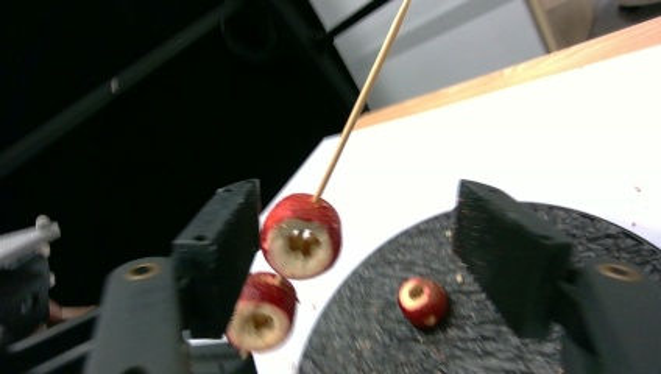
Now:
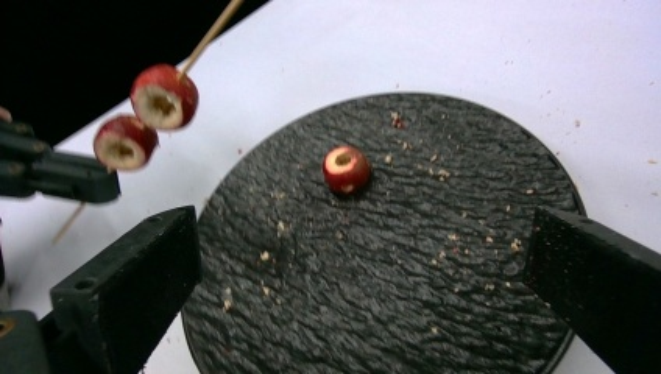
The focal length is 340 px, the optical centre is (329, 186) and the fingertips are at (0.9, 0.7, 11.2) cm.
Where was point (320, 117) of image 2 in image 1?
[380, 255]
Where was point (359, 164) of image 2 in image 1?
[433, 292]
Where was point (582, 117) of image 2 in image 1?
[640, 182]
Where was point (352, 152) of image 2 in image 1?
[421, 282]
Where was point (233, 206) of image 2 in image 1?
[322, 367]
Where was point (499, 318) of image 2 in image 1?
out of view
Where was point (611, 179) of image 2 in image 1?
out of view
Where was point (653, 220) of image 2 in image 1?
out of view
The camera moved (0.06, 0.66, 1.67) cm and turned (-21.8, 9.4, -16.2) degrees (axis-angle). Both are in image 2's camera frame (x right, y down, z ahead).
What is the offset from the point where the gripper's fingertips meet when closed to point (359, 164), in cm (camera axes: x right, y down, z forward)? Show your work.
Match in image 1: (433, 292)
Lens distortion: small, but the point shifts too little to triangulate reliably
Depth ≈ 20.3 cm
Right of the camera = (x − centre x) × depth ÷ focal length = (359 − 329) × 20.3 ÷ 340 = 1.8 cm
Down from the camera = (y − centre y) × depth ÷ focal length = (164 − 186) × 20.3 ÷ 340 = -1.3 cm
From the fingertips = (right, down, depth) − fingertips = (1.8, -1.3, 20.3) − (0.9, 0.7, 11.2) = (0.9, -2.0, 9.1) cm
Between the fingers? no
